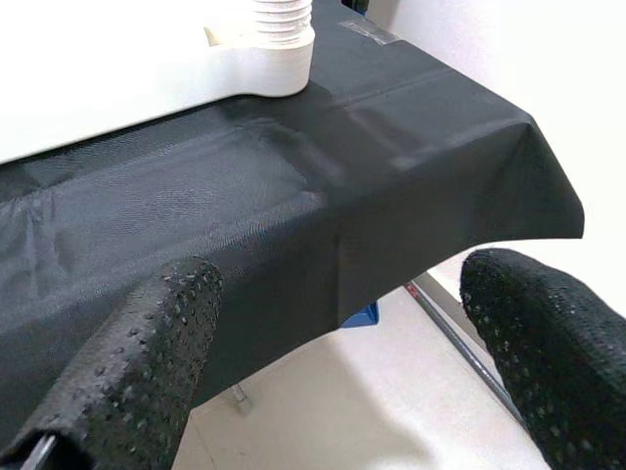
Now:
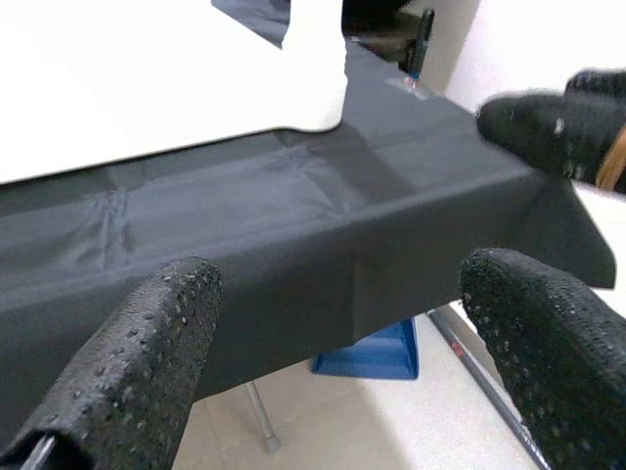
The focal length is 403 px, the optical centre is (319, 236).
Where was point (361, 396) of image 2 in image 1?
[325, 346]
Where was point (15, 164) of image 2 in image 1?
out of view
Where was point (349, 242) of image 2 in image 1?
[332, 225]
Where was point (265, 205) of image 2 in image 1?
[229, 188]
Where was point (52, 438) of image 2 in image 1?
on the gripper
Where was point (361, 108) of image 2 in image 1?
[317, 57]
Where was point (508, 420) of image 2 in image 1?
[462, 350]
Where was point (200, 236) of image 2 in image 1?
[156, 238]
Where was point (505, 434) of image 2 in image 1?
[460, 362]
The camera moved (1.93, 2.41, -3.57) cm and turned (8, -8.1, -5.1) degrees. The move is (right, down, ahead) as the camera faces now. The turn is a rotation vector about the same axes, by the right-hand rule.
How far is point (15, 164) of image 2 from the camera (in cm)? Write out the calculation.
Match in image 1: out of view, so can't triangulate
Estimated depth ≈ 27.3 cm
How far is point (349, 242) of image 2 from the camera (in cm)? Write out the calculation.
Match in image 1: (332, 225)
Lens distortion: small
Corrected for the turn = (332, 225) rotated by (-8, 8.1, 5.1) degrees = (388, 286)
Parallax in y = 286 - 242 = 44 px
Pixels from centre = 286 - 236 = 50 px
Depth = (focal length * move down - pixels from centre * move ahead) / parallax = (403 * 2.41 - 50 * (-3.57)) / 44 = (971.23 - (-178.5)) / 44 = 1149.73 / 44 = 26.1 cm
